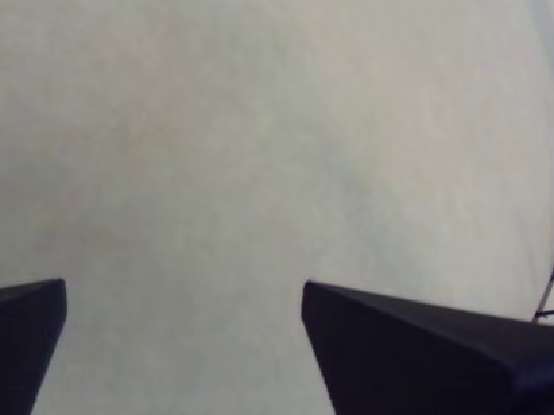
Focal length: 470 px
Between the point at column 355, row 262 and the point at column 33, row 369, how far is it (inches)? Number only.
7
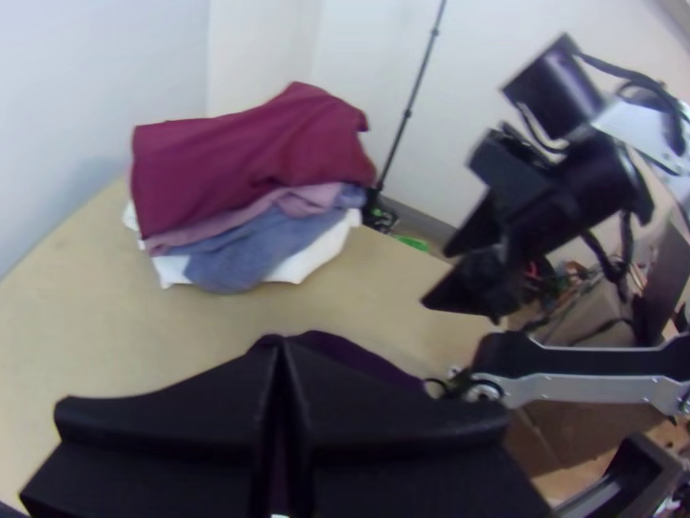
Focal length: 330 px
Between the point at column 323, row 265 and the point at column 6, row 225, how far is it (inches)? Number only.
21
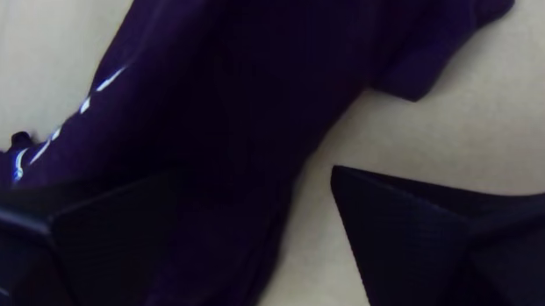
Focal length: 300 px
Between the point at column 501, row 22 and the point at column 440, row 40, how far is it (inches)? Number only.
2
